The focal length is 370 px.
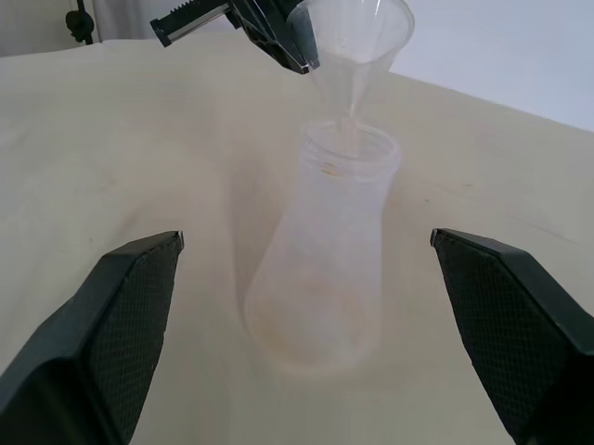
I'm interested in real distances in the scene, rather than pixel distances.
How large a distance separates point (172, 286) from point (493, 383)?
7.5 cm

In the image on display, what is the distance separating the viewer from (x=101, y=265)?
0.236 feet

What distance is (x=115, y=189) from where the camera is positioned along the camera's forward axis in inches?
13.25

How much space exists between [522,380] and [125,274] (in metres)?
0.07

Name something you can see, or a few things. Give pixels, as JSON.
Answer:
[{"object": "funnel", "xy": [352, 42]}, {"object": "bottle", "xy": [319, 270]}]

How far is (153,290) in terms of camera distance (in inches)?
3.09

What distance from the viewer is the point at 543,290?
2.54 inches

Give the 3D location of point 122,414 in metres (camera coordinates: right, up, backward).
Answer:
(-0.030, -0.034, -0.064)

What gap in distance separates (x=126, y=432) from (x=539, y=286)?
80 mm

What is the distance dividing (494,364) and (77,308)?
3.11 inches

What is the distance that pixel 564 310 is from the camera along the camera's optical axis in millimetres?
61

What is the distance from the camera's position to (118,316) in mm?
63

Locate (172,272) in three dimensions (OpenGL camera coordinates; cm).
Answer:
(-3.0, -1.3, -9.2)

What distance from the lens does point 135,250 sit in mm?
78

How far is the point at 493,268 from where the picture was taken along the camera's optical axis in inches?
2.87
